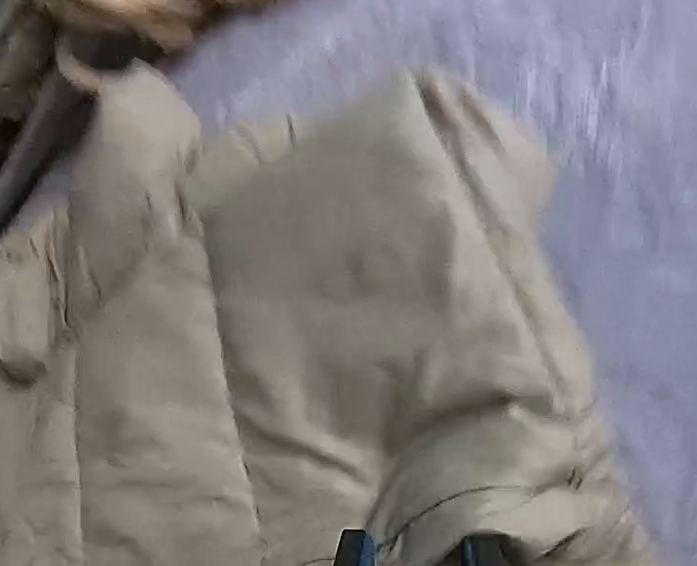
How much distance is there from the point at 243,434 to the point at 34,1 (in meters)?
0.484

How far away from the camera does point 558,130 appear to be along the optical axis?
211 millimetres

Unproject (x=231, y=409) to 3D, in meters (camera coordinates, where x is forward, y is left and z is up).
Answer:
(0.185, 0.038, -0.039)

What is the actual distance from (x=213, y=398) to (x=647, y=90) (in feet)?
0.622

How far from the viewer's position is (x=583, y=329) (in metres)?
0.172

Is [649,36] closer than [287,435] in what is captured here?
No

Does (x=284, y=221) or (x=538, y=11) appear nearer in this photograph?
(x=284, y=221)

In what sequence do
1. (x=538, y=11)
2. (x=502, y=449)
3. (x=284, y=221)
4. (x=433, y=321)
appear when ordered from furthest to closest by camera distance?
(x=538, y=11) → (x=284, y=221) → (x=433, y=321) → (x=502, y=449)

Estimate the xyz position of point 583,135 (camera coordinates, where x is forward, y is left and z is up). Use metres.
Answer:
(0.204, -0.084, 0.057)

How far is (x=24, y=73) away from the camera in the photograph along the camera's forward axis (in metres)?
0.477

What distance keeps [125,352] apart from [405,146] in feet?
0.443

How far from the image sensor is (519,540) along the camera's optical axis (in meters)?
0.108

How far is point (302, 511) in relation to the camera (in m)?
0.151

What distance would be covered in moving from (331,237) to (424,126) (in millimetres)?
44

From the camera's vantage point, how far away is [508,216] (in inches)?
6.35

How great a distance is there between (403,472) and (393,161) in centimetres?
9.2

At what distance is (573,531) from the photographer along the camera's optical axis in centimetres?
11.1

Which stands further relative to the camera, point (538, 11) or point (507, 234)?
point (538, 11)

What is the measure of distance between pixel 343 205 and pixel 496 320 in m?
0.067

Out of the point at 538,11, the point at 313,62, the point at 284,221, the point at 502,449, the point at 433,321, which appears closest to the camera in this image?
the point at 502,449

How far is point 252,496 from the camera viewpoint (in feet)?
0.536

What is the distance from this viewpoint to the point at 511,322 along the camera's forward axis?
0.456ft

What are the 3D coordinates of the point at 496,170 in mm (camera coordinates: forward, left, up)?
(170, -42, 34)
